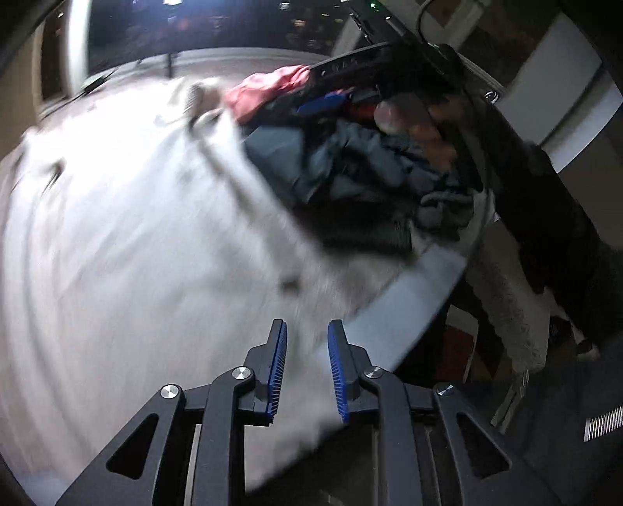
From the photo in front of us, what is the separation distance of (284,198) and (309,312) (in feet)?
0.362

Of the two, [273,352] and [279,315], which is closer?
[273,352]

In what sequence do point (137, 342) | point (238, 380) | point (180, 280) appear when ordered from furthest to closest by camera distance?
point (180, 280) → point (137, 342) → point (238, 380)

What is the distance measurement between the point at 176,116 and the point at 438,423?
14.53 inches

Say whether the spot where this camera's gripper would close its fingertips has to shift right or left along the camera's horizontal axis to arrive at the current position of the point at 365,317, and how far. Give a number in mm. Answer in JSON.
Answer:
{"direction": "right", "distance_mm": 46}

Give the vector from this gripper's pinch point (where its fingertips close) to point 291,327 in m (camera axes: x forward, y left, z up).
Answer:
(0.039, 0.014, -0.013)

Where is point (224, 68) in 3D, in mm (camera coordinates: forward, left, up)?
(341, 174, 390)

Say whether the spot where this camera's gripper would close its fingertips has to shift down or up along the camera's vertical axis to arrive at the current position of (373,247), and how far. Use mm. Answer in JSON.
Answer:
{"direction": "up", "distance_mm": 49}

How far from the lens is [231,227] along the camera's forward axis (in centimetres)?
19.0

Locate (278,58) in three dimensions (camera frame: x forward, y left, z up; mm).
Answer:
(438, 82, 512)

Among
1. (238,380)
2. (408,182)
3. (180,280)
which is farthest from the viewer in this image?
(408,182)

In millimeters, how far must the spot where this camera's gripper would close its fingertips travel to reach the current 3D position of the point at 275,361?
48

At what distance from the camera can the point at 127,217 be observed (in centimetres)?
15.9

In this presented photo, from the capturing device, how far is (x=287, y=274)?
188 mm

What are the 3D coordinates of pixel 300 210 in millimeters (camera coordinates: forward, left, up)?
(221, 9, 49)

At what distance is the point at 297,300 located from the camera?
181 mm

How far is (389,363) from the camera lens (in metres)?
0.180

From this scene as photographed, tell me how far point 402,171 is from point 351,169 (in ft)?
0.257

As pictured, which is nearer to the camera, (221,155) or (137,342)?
(137,342)

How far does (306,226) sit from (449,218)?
208 mm

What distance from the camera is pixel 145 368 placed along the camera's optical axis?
120 millimetres

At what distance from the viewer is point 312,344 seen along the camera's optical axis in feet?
0.554

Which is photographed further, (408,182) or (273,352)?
(408,182)

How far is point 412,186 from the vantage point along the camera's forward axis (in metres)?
0.280

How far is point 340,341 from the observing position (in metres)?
0.099

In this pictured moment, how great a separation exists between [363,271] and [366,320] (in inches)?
1.78

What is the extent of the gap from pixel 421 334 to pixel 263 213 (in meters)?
0.186
